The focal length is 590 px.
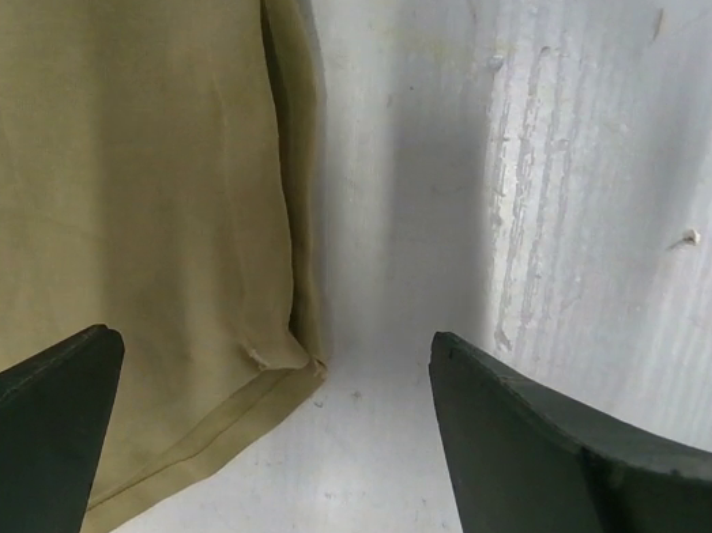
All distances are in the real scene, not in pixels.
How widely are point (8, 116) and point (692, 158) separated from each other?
0.160 meters

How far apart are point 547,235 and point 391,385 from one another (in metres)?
0.056

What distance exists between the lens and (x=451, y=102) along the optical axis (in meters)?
0.138

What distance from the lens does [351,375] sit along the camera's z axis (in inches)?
6.39

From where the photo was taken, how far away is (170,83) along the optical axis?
13.2cm

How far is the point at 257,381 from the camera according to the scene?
0.527 ft

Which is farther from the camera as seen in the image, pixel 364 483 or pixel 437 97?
pixel 364 483

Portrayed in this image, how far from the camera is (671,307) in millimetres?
155

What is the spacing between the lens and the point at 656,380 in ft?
0.532

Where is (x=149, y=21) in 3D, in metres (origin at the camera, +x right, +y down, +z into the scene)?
(-0.046, -0.054, 0.127)

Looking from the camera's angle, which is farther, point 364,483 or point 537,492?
point 364,483

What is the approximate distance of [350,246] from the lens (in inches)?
5.89

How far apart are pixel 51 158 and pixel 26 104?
0.014 m

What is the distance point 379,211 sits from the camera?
0.146 metres

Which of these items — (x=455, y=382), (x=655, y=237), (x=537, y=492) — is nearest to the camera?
(x=537, y=492)

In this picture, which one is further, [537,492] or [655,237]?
[655,237]

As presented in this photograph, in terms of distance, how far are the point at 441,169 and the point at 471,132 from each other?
0.035 feet

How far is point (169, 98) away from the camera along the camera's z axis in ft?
0.436

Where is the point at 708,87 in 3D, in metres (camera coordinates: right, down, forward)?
(0.076, -0.039, 0.137)

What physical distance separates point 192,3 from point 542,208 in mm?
93

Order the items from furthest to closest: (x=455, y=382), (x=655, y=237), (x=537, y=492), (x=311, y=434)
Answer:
(x=311, y=434)
(x=655, y=237)
(x=455, y=382)
(x=537, y=492)

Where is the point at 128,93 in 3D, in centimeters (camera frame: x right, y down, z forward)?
(-5.3, -4.0, 13.2)

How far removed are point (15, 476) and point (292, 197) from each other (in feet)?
0.277
